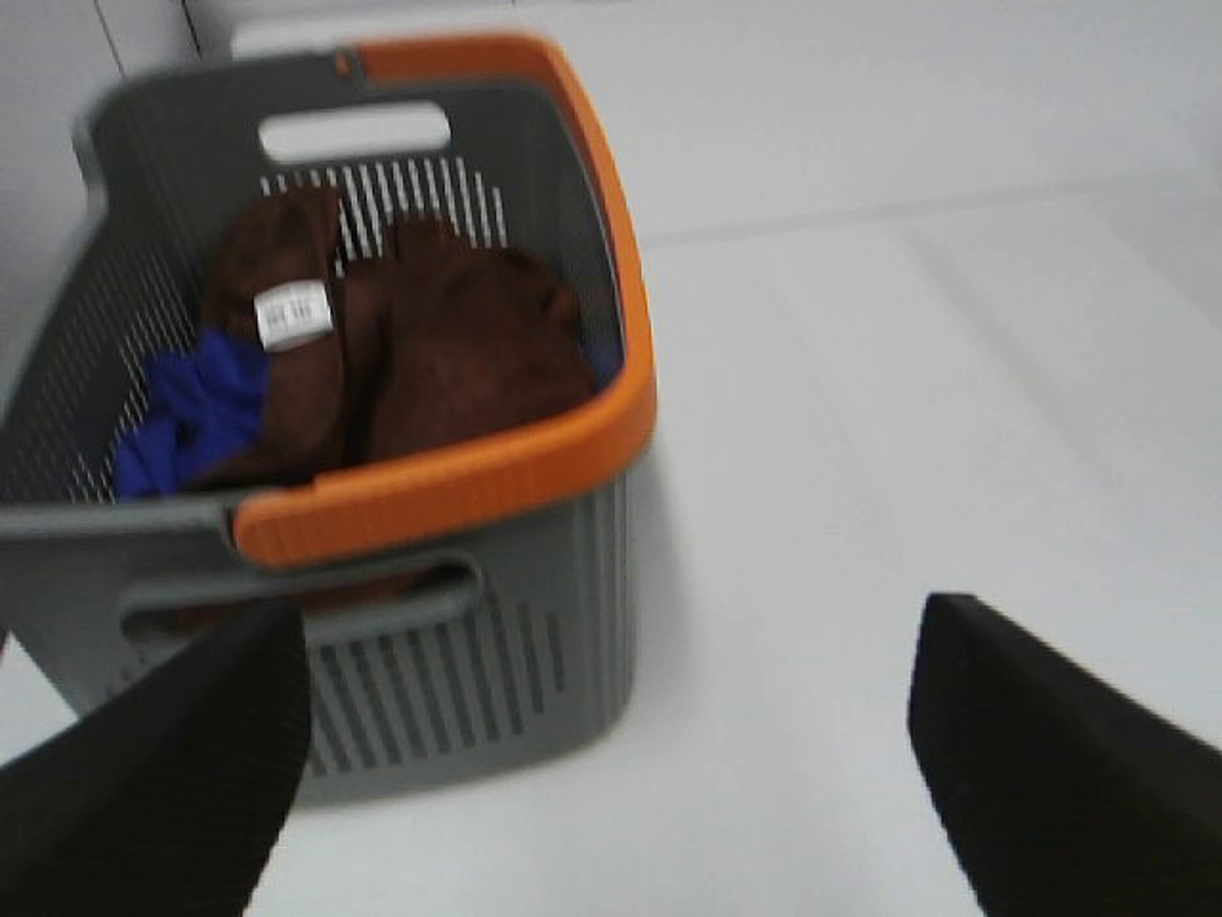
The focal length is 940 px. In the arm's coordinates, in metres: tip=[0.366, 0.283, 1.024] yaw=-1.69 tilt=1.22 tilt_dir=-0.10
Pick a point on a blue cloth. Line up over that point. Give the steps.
Blue cloth: pixel (205, 392)
Spot straight below the gripper: below the image
Offset right in the image ≈ -0.216 m
Offset up in the image ≈ 0.313 m
Image right, in the arm's axes = (cos(yaw), sin(yaw)) = (cos(-1.69), sin(-1.69)) = (-0.119, -0.993)
Image up, in the arm's axes = (-sin(yaw), cos(yaw)) = (0.993, -0.119)
Move = offset right × image right + offset up × image up = -0.216 × (-0.119, -0.993) + 0.313 × (0.993, -0.119) = (0.337, 0.177) m
New position = tip + move = (0.366, 0.283) + (0.337, 0.177) = (0.703, 0.460) m
Distance to move = √(0.337² + 0.177²) = 0.381 m
Already lined up (within 0.02 m)? 0.381 ≥ 0.02, so no
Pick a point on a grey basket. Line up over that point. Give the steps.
Grey basket: pixel (493, 667)
Spot straight below the gripper: below the image
Offset right in the image ≈ -0.052 m
Offset up in the image ≈ 0.146 m
Image right, in the arm's axes = (cos(yaw), sin(yaw)) = (cos(-1.69), sin(-1.69)) = (-0.119, -0.993)
Image up, in the arm's axes = (-sin(yaw), cos(yaw)) = (0.993, -0.119)
Move = offset right × image right + offset up × image up = -0.052 × (-0.119, -0.993) + 0.146 × (0.993, -0.119) = (0.151, 0.034) m
New position = tip + move = (0.366, 0.283) + (0.151, 0.034) = (0.517, 0.317) m
Distance to move = √(0.151² + 0.034²) = 0.155 m
Already lined up (within 0.02 m)? 0.155 ≥ 0.02, so no
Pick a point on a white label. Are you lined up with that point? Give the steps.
White label: pixel (291, 310)
Spot straight below the gripper: below the image
Offset right in the image ≈ -0.158 m
Offset up in the image ≈ 0.310 m
Image right, in the arm's axes = (cos(yaw), sin(yaw)) = (cos(-1.69), sin(-1.69)) = (-0.119, -0.993)
Image up, in the arm's axes = (-sin(yaw), cos(yaw)) = (0.993, -0.119)
Move = offset right × image right + offset up × image up = -0.158 × (-0.119, -0.993) + 0.310 × (0.993, -0.119) = (0.327, 0.120) m
New position = tip + move = (0.366, 0.283) + (0.327, 0.120) = (0.693, 0.403) m
Distance to move = √(0.327² + 0.120²) = 0.348 m
Lined up (within 0.02 m)? 0.348 ≥ 0.02, so no
